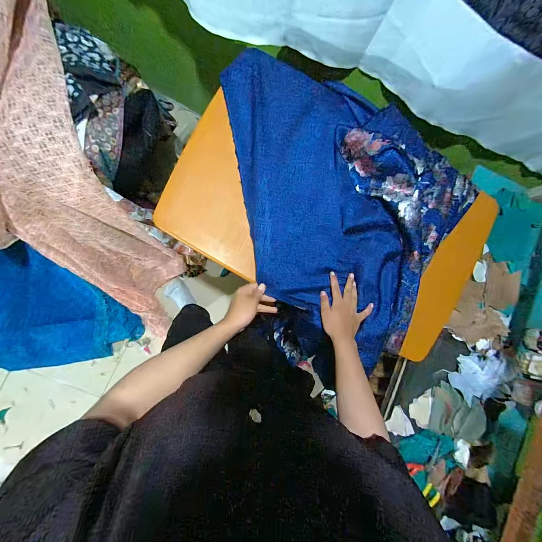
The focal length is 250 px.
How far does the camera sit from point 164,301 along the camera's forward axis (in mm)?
1229

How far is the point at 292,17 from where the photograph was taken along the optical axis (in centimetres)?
58.7

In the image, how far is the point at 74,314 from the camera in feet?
3.662

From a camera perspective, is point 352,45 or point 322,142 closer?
point 322,142

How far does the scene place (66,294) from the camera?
112.3 cm

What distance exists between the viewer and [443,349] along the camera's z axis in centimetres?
72.3

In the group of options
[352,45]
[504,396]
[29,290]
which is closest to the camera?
[352,45]

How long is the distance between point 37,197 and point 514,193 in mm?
1349

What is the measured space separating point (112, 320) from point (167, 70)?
1.062 m

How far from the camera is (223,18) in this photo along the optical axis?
0.622 m

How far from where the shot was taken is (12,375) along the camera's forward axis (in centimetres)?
112.0

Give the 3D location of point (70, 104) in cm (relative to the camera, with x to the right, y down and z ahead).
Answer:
(-45.9, -38.1, 56.3)

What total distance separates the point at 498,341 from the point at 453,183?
49.9cm

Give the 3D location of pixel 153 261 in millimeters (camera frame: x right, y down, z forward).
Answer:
(-539, -43, 1133)

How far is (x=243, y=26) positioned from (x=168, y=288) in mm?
1028

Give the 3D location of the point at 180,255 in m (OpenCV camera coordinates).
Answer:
(-0.437, -0.077, 1.187)

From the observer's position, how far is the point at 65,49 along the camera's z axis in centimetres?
58.8

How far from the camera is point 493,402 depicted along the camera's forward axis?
0.730m

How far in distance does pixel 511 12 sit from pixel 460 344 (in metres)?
0.752

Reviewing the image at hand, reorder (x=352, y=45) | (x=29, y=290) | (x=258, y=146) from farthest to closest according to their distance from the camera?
1. (x=29, y=290)
2. (x=352, y=45)
3. (x=258, y=146)

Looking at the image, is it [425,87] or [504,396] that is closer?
[425,87]

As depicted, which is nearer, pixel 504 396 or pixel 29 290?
pixel 504 396

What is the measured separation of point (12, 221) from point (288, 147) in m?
0.821
